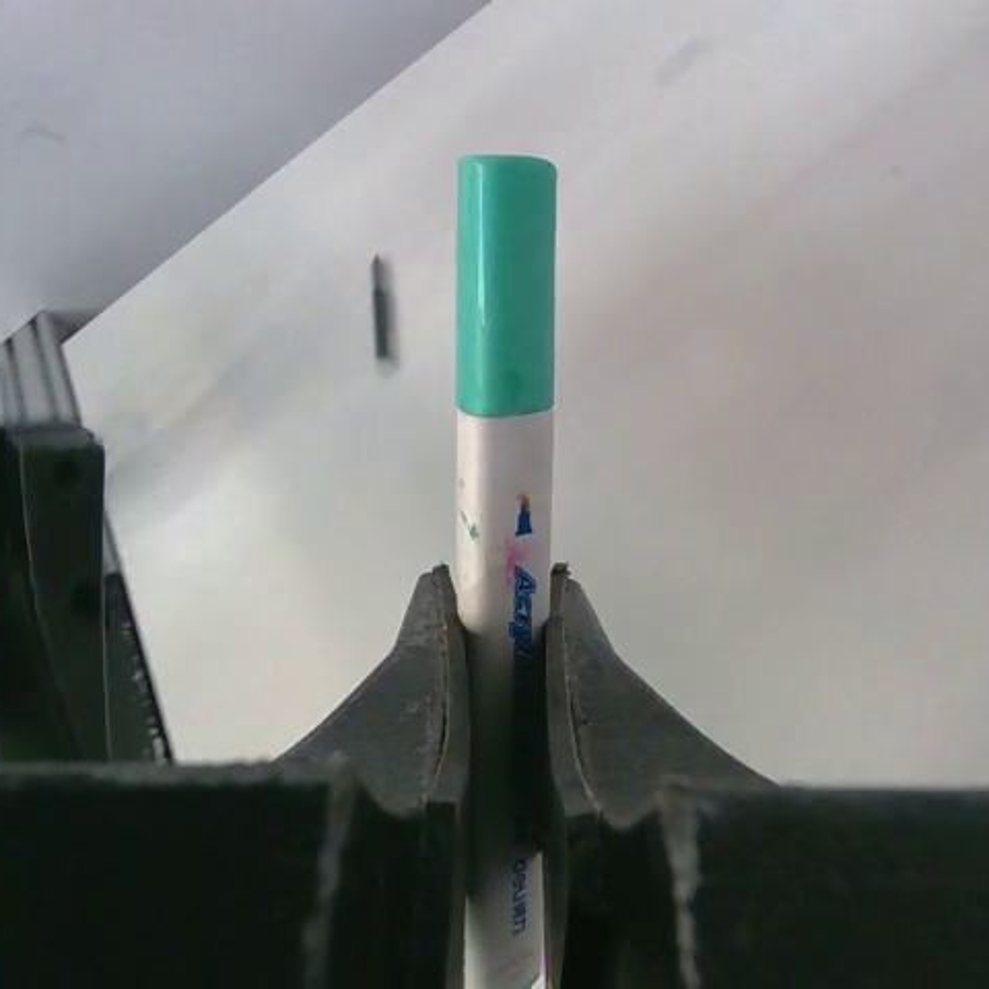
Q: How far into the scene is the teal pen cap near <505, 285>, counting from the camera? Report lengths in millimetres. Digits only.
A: 105
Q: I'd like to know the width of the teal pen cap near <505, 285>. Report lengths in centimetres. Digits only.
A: 1.2
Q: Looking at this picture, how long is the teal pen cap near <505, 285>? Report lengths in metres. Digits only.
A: 0.031
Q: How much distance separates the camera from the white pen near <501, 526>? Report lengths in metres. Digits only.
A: 0.110
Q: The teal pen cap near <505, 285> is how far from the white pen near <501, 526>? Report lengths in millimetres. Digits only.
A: 29
